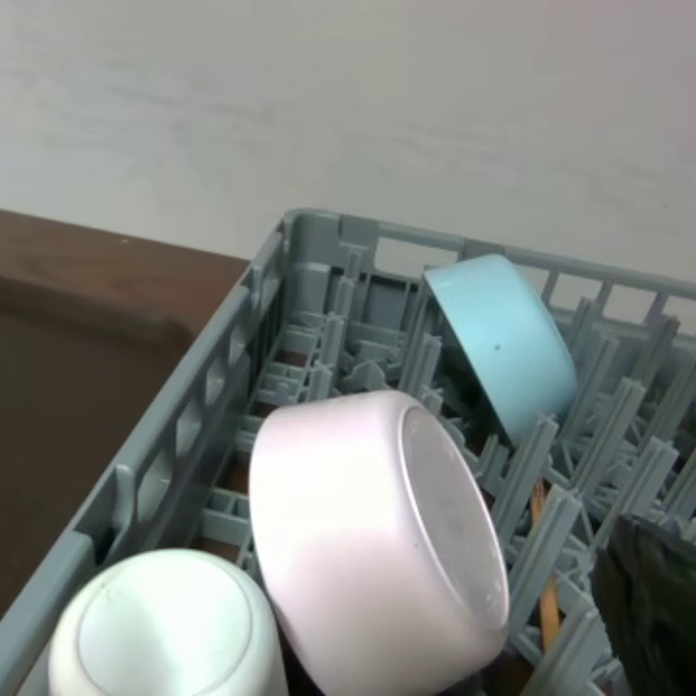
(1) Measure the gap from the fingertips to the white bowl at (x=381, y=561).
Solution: 104 mm
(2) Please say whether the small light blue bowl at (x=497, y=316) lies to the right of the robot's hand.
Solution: Yes
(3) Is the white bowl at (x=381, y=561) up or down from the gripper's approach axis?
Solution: Down
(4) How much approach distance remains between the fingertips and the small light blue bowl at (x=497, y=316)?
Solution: 239 mm
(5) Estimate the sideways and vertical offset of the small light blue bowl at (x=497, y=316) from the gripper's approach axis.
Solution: 115 mm to the right, then 53 mm down
